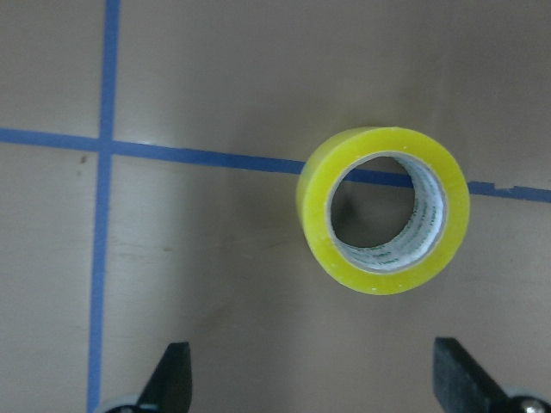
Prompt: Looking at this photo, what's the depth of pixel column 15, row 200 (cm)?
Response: Approximately 30.5 centimeters.

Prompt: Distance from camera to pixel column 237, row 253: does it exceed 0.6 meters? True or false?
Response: false

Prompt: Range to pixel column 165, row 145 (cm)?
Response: About 30.4 centimeters from the camera.

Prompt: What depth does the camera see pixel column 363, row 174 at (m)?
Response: That's 0.314 meters.

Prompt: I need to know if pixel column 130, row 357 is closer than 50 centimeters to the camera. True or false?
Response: true

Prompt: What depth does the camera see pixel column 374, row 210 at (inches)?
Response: I'd say 12.6 inches.

